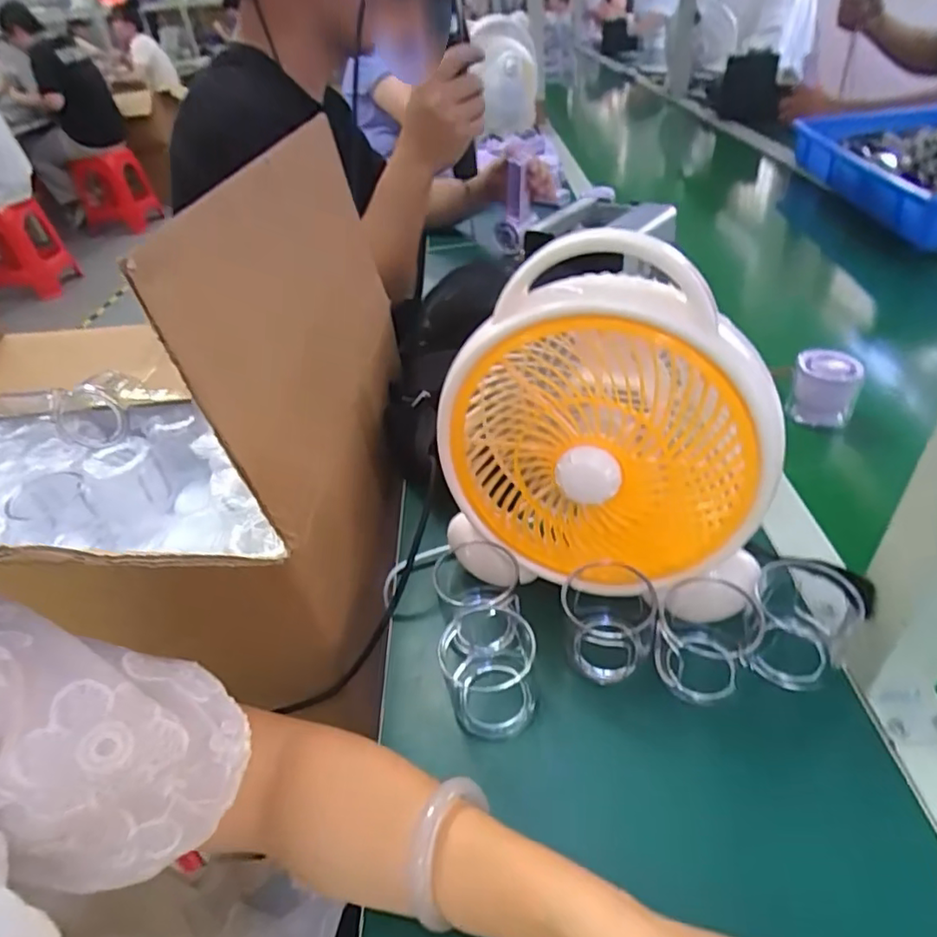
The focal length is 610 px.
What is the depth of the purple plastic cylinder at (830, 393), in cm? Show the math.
Edge pixels: (827, 349), (827, 428)
True size ≈ 7.7 cm
Apparent size = 428 - 349 = 79 px
Depth = focal length · true size / apparent size = 610 · 7.7 / 79 = 59.5 cm
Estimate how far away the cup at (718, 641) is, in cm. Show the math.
Edge pixels: (709, 576), (709, 705)
True size ≈ 8.1 cm
Apparent size = 705 - 576 = 129 px
Depth = focal length · true size / apparent size = 610 · 8.1 / 129 = 38.3 cm
